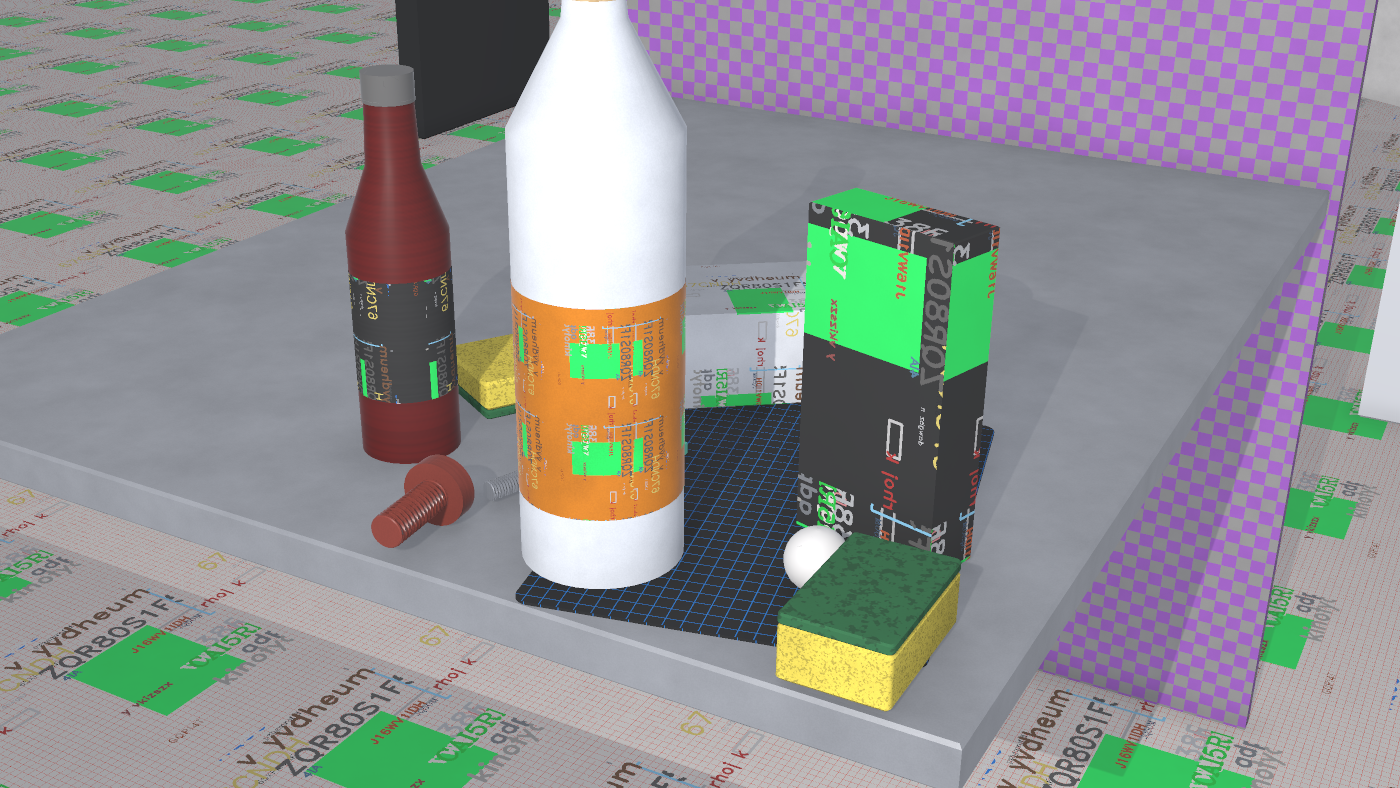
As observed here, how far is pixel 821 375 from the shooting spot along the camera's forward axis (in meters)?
0.849

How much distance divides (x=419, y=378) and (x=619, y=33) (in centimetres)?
28.5

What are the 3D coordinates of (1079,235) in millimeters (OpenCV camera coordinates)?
(326, -136, 1377)

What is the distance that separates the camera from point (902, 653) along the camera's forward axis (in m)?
0.731

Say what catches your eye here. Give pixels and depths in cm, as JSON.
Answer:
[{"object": "bottle", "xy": [400, 284], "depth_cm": 91.7}, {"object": "box", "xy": [894, 370], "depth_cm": 81.1}]

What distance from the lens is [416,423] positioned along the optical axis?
954 mm

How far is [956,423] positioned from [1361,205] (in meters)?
3.053

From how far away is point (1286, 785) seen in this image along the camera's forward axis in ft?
5.457

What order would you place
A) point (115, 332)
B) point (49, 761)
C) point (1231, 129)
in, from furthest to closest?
1. point (49, 761)
2. point (1231, 129)
3. point (115, 332)

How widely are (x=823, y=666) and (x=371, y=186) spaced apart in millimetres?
383

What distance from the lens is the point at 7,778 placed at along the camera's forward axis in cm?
165.2

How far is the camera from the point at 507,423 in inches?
40.06

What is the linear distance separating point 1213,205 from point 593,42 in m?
0.887

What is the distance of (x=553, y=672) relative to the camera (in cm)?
183.8

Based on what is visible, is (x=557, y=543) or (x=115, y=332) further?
(x=115, y=332)

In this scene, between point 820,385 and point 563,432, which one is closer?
point 563,432

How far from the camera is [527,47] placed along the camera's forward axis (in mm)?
4248

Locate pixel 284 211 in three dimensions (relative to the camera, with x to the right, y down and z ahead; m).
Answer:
(-0.883, -0.388, 3.406)
